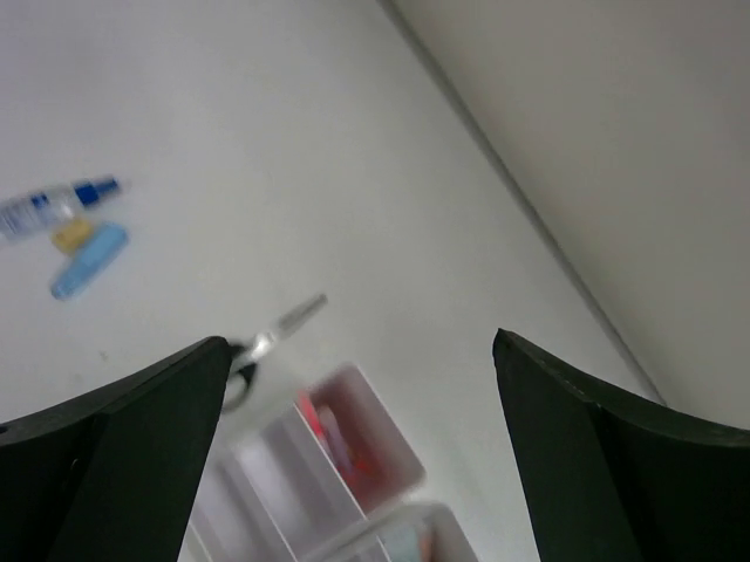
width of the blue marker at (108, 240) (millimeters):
27
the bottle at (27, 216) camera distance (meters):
0.42
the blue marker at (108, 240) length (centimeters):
9
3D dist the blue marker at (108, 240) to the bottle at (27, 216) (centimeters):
7
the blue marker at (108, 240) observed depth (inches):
17
